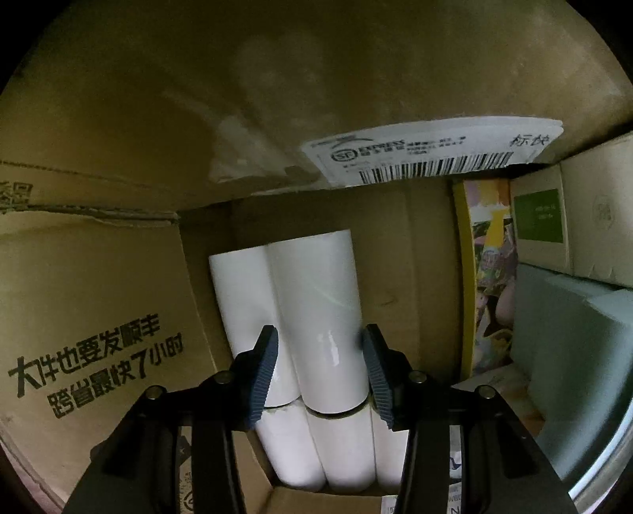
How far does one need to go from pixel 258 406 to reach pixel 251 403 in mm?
10

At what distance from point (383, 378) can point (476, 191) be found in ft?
0.351

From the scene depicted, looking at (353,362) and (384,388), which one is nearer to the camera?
(384,388)

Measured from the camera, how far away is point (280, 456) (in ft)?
0.438

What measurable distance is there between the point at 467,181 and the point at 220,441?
0.508 ft

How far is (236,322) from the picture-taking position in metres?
0.125

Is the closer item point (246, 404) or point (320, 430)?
point (246, 404)

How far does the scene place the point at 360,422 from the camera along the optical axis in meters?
0.120

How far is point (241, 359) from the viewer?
0.296ft

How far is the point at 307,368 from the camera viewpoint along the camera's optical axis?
11.6 cm

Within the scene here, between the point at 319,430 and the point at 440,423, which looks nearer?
the point at 440,423

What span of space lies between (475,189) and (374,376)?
10.9 cm

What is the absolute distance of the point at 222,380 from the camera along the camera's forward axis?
0.074 meters

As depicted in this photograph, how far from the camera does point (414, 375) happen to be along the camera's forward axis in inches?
2.96

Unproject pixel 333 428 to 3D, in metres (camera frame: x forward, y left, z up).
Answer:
(0.119, -0.010, -0.095)

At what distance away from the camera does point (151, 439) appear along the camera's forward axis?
0.045m

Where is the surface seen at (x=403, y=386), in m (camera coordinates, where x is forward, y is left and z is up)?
(0.072, -0.030, -0.042)

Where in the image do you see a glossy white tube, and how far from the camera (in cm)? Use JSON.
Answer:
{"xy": [323, 316], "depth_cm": 10.9}
